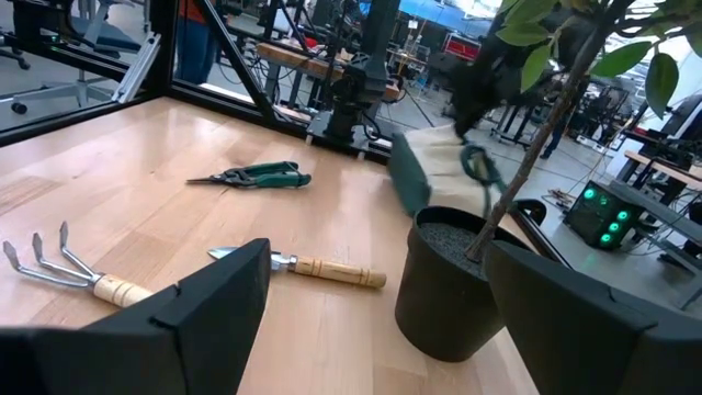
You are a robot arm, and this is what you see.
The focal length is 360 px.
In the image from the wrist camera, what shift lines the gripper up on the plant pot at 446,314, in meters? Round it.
0.06 right; 0.13 down
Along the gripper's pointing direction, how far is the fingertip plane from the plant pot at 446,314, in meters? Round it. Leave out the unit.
0.13
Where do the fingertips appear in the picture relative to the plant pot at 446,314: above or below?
above
